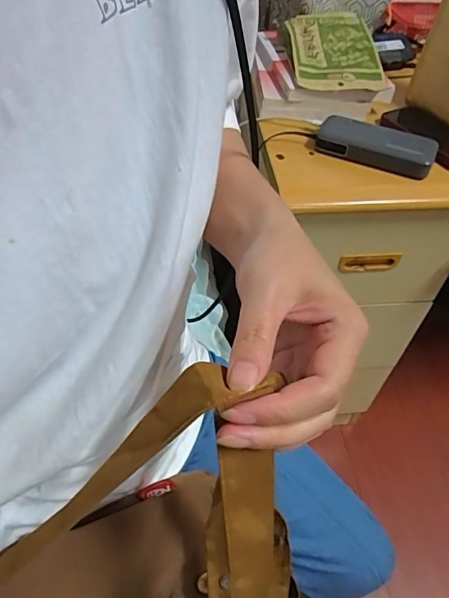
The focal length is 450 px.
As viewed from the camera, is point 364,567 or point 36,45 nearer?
point 36,45

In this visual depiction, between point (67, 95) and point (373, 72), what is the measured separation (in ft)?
2.189

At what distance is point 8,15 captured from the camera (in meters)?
0.167

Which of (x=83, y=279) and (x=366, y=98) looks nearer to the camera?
(x=83, y=279)

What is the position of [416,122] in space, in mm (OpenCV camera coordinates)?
(321, -296, 759)

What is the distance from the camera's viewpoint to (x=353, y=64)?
2.395 feet

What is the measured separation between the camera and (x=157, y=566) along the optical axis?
1.181 ft

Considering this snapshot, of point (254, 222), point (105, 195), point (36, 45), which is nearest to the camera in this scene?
point (36, 45)

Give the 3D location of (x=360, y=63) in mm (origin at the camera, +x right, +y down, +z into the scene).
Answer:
(219, -380, 733)

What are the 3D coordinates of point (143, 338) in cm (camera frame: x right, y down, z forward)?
(-4.6, 2.3, 25.8)

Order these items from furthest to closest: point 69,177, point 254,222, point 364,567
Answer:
point 364,567, point 254,222, point 69,177

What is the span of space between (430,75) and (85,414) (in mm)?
756

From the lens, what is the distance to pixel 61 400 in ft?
0.936

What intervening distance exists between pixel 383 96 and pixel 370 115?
0.110ft

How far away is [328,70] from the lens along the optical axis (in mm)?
721

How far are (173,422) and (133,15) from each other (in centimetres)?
18.7

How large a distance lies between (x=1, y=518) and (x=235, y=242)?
0.827ft

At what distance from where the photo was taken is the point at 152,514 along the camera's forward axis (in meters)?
0.352

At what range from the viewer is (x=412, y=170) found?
2.081 feet

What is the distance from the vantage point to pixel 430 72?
73.2 cm

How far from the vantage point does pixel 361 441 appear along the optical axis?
1121 millimetres

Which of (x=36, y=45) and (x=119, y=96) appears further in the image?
(x=119, y=96)

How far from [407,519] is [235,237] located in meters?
1.015
